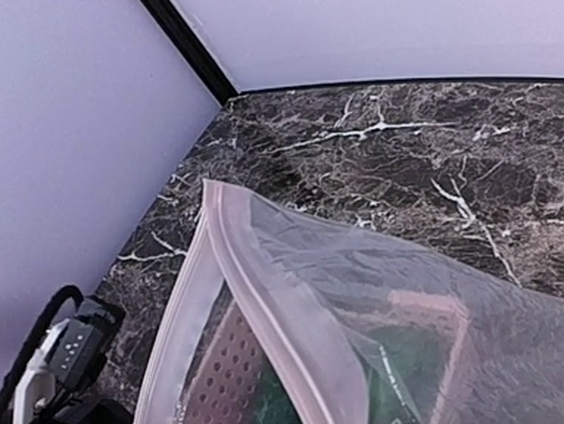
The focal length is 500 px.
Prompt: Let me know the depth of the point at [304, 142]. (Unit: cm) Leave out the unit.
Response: 68.8

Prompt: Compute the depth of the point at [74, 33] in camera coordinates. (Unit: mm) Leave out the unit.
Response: 726

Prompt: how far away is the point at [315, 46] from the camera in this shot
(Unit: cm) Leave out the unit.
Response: 73.6

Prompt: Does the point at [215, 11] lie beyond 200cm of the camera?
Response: no

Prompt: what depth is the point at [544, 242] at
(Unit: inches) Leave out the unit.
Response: 15.9

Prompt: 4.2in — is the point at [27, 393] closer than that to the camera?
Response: no

